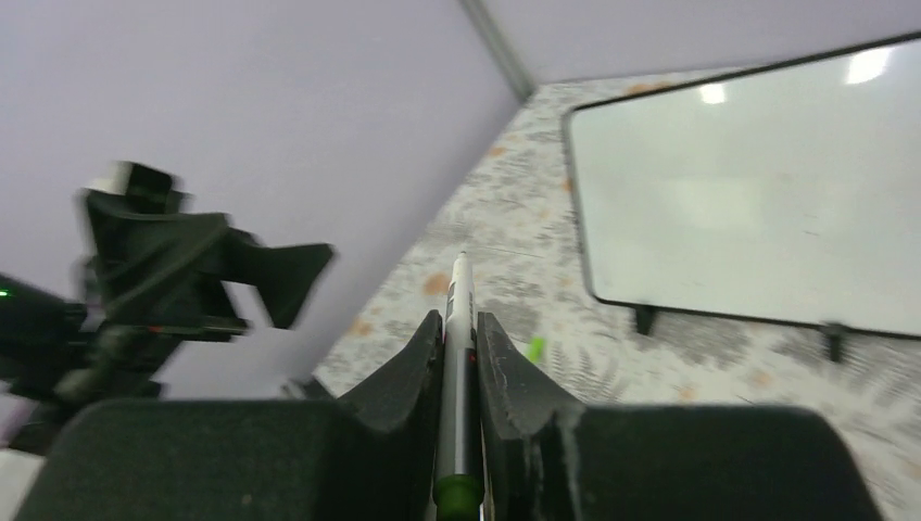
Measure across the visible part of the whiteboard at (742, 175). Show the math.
Real size ≈ 20.1 cm
Edge pixels: (742, 75), (742, 316)
Size in the image = 316 − 75 = 241 px
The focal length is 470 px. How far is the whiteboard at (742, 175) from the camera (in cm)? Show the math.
Depth = focal length × real size ÷ size in the image = 470 × 20.1 ÷ 241 = 39.2 cm
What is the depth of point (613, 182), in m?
0.457
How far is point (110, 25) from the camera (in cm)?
56.9
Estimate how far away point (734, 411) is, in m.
0.034
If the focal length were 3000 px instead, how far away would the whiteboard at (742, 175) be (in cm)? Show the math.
Depth = focal length × real size ÷ size in the image = 3000 × 20.1 ÷ 241 = 250.2 cm
